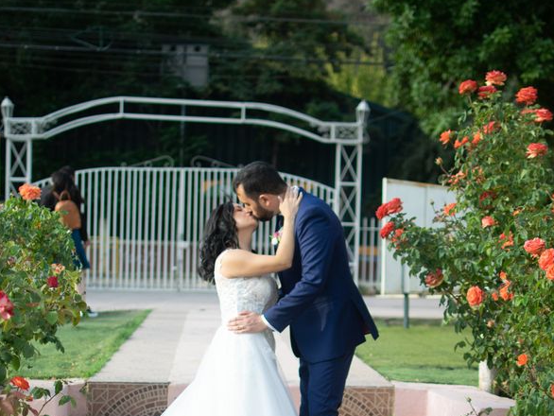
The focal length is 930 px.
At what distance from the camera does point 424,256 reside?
617cm

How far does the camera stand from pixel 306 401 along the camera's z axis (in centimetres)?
467

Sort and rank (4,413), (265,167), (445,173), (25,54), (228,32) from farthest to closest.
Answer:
(228,32)
(25,54)
(445,173)
(265,167)
(4,413)

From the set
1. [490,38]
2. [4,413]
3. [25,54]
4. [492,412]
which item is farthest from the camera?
[25,54]

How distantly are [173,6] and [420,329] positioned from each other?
17201 mm

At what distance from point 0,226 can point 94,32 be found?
20.9m

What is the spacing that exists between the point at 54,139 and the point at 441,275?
20237 millimetres

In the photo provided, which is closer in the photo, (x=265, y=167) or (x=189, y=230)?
(x=265, y=167)

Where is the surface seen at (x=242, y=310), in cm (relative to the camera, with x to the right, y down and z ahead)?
(-17, 52, 470)

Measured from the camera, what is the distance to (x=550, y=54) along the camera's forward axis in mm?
13381

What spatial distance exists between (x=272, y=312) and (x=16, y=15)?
2207 cm

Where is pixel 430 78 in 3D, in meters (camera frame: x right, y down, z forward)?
(2.49, -2.10, 15.13)

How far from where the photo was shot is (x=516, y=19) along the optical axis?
13992 mm

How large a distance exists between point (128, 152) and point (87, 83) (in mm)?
2561

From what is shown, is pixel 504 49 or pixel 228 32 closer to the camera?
pixel 504 49

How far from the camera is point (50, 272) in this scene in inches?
198

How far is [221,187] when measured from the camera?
60.6 ft

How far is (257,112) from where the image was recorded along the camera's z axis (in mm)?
26092

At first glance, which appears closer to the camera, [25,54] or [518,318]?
[518,318]

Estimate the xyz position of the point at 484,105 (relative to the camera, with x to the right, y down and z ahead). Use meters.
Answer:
(1.46, -0.72, 6.54)

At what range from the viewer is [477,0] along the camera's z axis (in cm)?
1383

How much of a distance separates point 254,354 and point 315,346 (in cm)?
34

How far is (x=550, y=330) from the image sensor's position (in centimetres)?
466
